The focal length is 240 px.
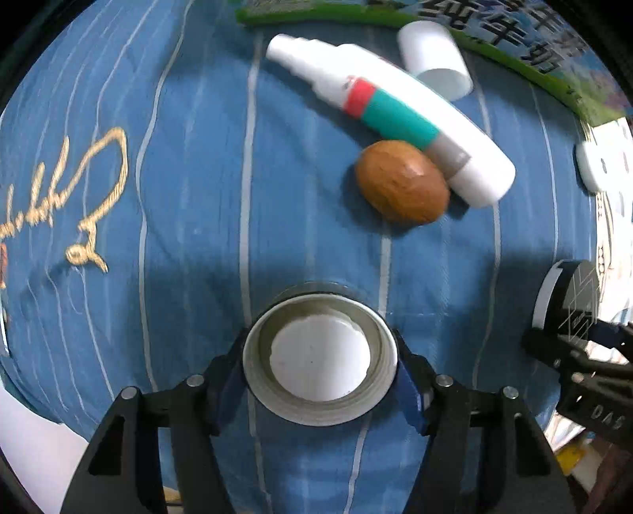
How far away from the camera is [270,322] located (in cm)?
9.3

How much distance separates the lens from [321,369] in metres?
0.088

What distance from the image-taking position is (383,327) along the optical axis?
0.090 metres

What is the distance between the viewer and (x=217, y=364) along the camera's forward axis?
82mm

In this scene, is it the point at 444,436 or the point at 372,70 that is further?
the point at 372,70

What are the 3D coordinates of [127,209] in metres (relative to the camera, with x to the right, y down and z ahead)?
(-0.100, -0.030, 0.095)

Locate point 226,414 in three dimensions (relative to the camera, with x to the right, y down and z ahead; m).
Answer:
(-0.032, 0.051, 0.068)

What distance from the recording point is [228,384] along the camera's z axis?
0.242 feet

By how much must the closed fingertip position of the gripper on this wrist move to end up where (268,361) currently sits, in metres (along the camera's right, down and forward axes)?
(-0.020, 0.003, -0.040)

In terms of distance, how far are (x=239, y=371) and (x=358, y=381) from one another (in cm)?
4.7

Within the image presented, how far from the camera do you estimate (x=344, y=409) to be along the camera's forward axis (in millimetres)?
84

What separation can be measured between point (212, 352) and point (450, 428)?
4.44 inches

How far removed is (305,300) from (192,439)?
0.063m

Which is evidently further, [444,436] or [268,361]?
[268,361]

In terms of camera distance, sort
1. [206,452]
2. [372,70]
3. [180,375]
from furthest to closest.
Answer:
[180,375] > [372,70] > [206,452]

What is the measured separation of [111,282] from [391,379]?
147 mm

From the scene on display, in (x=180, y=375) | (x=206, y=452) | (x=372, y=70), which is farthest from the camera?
(x=180, y=375)

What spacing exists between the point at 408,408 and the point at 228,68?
0.175 meters

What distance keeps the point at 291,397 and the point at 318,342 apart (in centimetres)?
2.5

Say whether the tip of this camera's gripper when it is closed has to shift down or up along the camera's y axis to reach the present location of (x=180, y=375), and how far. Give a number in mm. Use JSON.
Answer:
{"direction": "down", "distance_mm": 27}

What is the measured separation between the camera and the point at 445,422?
0.051 meters

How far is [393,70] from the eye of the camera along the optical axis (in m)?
0.077

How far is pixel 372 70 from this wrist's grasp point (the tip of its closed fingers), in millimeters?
134

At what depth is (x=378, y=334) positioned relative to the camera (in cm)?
9.1

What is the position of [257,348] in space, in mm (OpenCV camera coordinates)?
(-24, 32, 91)

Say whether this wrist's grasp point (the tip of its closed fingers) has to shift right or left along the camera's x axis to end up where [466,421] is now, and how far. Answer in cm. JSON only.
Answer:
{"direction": "right", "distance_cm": 4.2}

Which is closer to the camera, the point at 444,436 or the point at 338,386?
the point at 444,436
